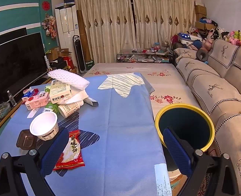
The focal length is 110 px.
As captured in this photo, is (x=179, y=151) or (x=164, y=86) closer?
(x=179, y=151)

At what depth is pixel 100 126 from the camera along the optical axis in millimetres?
316

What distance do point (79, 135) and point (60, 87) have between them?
177 millimetres

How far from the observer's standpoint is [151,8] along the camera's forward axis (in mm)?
2049

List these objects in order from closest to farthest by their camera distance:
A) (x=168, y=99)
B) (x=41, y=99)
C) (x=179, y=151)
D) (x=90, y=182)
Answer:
(x=179, y=151)
(x=90, y=182)
(x=41, y=99)
(x=168, y=99)

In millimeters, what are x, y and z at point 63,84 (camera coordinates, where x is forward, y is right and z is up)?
(359, -199, 48)

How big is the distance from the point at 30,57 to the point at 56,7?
1419 mm

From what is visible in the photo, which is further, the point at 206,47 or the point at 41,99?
the point at 206,47

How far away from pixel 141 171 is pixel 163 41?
9.746 feet

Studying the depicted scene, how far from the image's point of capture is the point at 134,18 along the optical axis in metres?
2.289

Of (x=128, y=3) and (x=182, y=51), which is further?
(x=128, y=3)

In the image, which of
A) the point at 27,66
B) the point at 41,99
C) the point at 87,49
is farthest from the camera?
the point at 87,49

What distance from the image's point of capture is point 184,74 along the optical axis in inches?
59.81

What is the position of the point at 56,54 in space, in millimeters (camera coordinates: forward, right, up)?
(1937, -1312, 888)

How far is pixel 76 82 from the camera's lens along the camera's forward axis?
35.8 cm

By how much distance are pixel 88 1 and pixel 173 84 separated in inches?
111.33

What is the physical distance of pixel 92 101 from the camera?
0.379 meters

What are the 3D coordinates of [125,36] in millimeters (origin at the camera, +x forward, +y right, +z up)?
(2642, 149, 1594)

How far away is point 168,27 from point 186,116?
8.712 feet

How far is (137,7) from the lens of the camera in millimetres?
2092

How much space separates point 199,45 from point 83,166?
247.2 centimetres

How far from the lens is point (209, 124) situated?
323 millimetres

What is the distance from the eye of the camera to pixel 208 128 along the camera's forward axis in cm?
32.1
